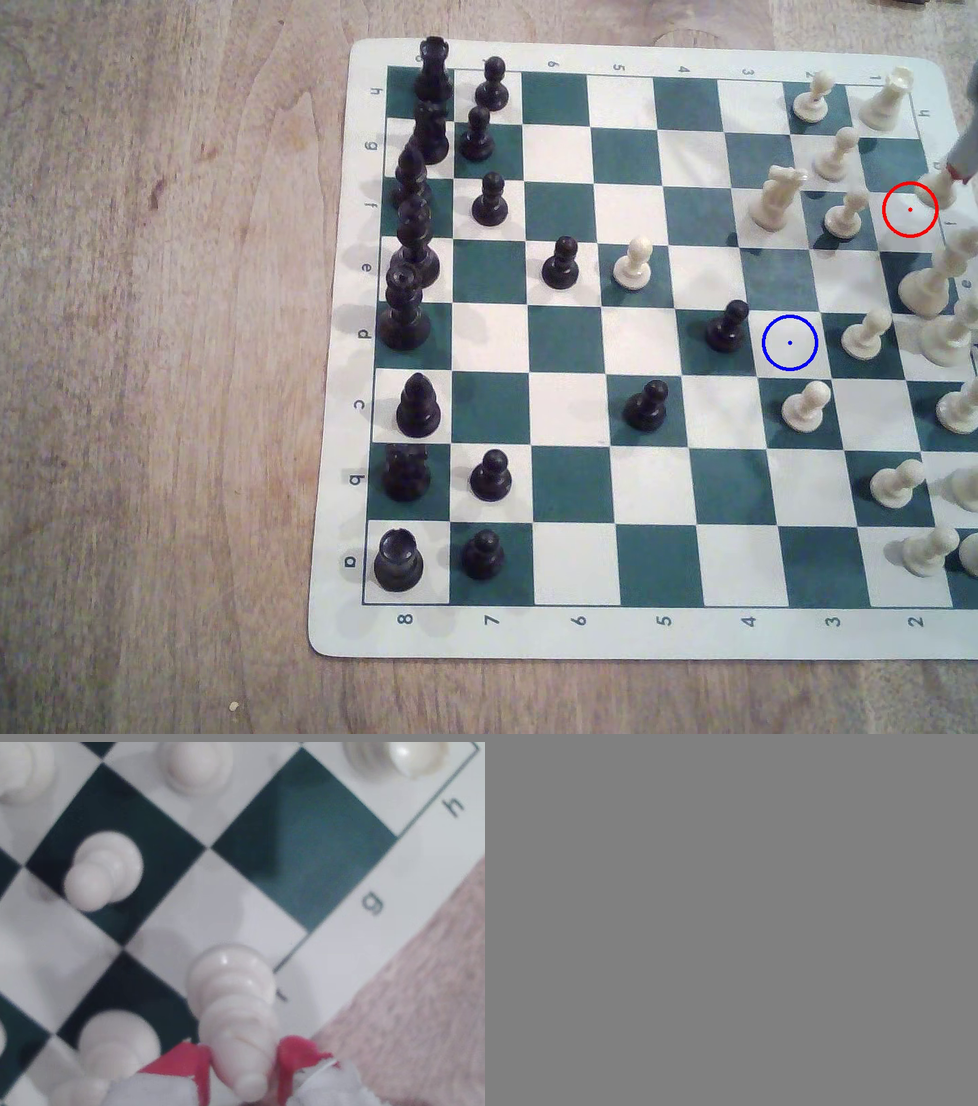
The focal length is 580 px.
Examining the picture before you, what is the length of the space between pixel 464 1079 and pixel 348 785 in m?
0.11

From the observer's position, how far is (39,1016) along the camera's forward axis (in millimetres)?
167

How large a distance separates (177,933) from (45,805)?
5.2cm

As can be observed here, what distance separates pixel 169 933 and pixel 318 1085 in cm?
7.7

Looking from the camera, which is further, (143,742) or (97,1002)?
(97,1002)

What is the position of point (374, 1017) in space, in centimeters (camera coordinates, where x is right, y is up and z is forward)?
(4.1, -2.9, 17.1)

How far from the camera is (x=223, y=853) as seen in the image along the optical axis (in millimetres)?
154

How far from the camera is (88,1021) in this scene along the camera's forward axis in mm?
166

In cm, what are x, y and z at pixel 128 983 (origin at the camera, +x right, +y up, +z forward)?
(-3.3, -1.7, 16.4)

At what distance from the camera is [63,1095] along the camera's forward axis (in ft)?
0.55

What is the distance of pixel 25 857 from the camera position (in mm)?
152

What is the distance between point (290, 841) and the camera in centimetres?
15.4

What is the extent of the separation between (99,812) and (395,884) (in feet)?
0.28

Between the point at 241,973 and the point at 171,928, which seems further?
the point at 171,928

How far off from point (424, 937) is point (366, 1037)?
36mm

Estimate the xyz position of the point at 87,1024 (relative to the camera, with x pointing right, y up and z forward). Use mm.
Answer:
(-47, -30, 166)

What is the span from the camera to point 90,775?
0.15 m

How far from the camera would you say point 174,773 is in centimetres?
12.0

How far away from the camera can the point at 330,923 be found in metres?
0.16

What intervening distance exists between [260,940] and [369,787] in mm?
53
